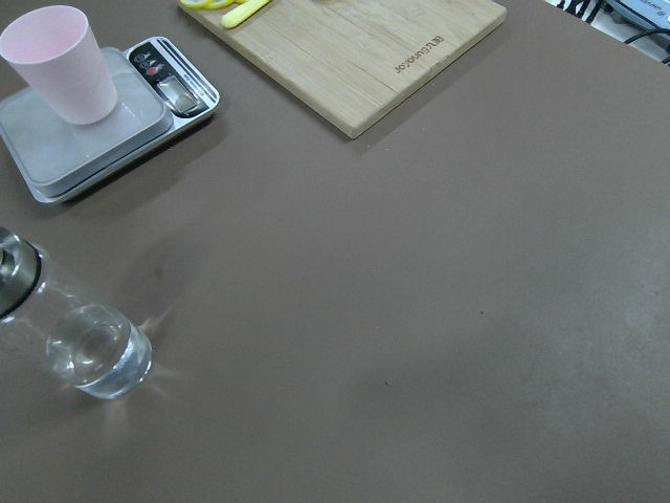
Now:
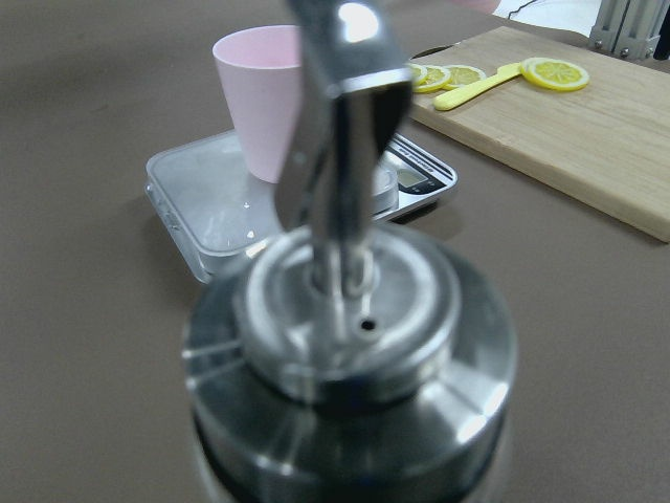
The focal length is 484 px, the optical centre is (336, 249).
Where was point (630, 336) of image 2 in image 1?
[300, 210]
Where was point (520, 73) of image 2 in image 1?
out of view
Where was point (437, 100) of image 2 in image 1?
[223, 18]
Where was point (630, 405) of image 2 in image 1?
[282, 251]
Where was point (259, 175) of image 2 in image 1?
[69, 120]
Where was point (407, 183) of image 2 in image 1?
[182, 108]
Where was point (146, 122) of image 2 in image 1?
hidden
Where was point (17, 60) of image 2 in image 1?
out of view
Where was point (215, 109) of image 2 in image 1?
hidden
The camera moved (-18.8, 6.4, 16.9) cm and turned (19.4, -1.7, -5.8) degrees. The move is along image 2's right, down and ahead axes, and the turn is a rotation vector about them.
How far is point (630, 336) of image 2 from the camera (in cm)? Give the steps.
Same point in image 1: (300, 210)
Lens distortion: small
Corrected for the turn = (300, 210) rotated by (-19.4, 1.7, 5.8) degrees = (309, 374)
Disparity in x = 309 - 630 = -321 px
Pixels from centre = 309 - 336 = -27 px
Depth = (focal length · move right - pixels from centre · move ahead) / disparity = (484 · (-18.8) - (-27) · 16.9) / (-321) = (-9099.2 - (-456.3)) / (-321) = -8642.9 / (-321) = 26.9 cm
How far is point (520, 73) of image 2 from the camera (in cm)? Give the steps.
Same point in image 1: out of view, so can't triangulate
Estimated depth ≈ 49.1 cm
